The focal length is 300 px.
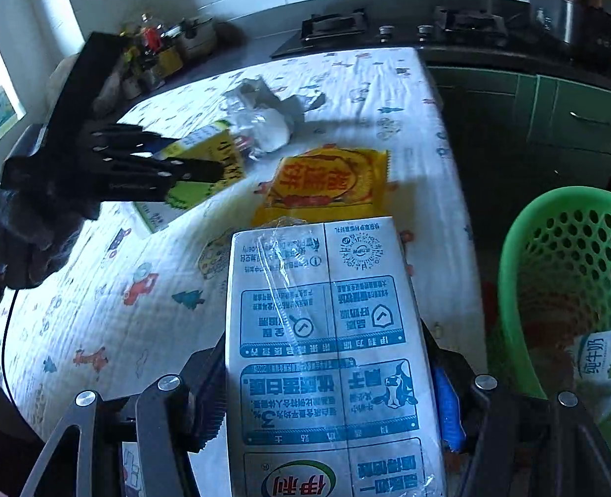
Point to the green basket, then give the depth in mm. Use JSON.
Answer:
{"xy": [573, 227], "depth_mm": 228}

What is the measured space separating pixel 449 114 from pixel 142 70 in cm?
102.5

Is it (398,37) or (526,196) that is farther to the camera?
(526,196)

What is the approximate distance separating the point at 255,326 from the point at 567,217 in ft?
1.025

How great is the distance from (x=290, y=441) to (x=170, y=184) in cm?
16.9

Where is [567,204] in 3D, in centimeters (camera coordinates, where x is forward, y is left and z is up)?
(21.2, -25.3, 4.3)

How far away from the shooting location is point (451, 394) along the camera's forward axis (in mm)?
70

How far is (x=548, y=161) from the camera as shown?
0.659 metres

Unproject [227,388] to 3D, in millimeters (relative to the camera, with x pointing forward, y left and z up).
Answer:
(85, 24, -43)

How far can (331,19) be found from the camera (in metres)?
0.763

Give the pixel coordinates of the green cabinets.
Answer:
(573, 118)

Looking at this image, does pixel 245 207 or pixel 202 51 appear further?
pixel 202 51

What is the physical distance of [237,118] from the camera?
270 millimetres

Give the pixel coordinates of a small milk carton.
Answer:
[607, 355]

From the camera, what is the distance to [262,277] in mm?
107

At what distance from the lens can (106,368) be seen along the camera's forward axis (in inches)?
7.54

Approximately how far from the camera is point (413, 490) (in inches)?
2.37

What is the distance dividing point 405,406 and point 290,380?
35 mm

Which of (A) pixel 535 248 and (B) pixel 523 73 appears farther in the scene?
(B) pixel 523 73

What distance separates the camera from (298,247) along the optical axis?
0.368 feet

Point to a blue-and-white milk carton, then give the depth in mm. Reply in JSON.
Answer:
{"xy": [331, 365], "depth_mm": 87}
